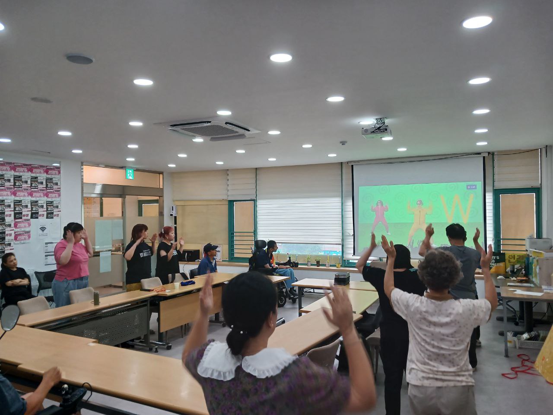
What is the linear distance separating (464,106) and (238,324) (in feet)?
13.3

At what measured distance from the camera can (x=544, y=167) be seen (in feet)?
23.7

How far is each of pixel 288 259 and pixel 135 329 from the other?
4.56m

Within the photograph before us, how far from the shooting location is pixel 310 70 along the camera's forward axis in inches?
126

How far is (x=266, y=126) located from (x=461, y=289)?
9.70 feet

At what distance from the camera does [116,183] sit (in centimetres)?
914

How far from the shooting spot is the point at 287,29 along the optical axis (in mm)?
2482

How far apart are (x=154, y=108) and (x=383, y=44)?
254 centimetres

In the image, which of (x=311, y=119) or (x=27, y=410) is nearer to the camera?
(x=27, y=410)

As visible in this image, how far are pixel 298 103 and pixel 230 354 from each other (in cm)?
335

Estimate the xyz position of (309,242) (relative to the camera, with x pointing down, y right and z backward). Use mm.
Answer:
(814, 774, -9422)

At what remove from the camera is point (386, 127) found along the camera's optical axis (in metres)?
4.85

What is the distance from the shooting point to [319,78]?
11.1ft

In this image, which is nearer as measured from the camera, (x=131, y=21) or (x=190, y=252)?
(x=131, y=21)

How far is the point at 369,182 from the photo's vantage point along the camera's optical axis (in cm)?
834

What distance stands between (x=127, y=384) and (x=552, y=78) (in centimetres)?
400

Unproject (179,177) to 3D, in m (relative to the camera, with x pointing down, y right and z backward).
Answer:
(-0.79, -2.62, -10.81)

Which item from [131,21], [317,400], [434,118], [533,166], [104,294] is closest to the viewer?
[317,400]

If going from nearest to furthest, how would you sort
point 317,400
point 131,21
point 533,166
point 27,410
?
point 317,400 < point 27,410 < point 131,21 < point 533,166

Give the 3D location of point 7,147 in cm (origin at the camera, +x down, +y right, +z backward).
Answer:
(-98, -437, -655)

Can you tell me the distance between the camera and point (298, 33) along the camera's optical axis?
253cm

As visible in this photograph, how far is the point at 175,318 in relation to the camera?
5.58 metres

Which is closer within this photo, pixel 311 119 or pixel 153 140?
pixel 311 119
